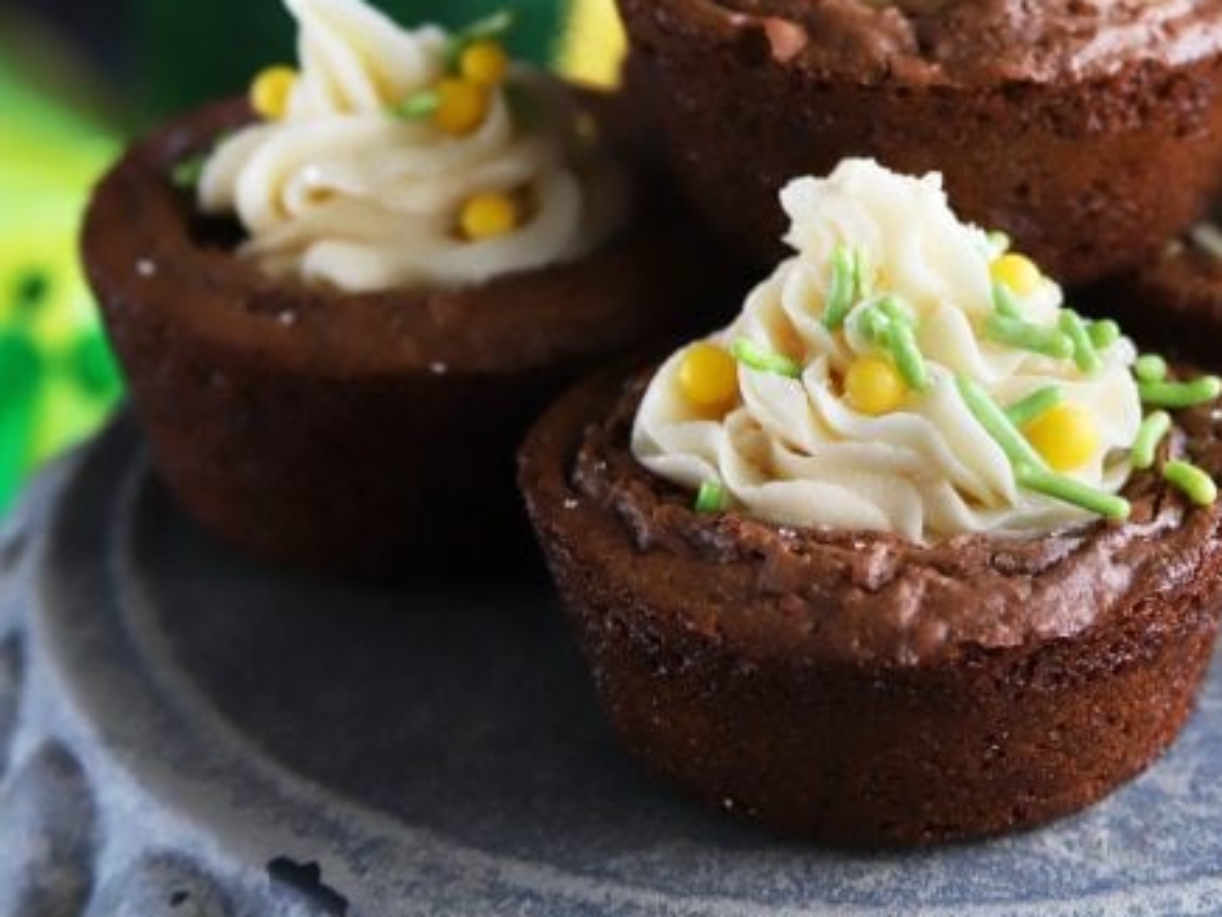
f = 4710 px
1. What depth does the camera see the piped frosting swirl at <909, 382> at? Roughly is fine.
Somewhere near 421 millimeters.
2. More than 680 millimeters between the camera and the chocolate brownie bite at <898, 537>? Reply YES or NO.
NO.
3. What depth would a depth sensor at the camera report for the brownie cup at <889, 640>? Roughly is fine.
412 millimeters, roughly.
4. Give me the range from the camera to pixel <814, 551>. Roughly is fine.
I'd estimate 418 millimeters.
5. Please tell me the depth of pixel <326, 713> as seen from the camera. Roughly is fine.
I'd say 450 millimeters.
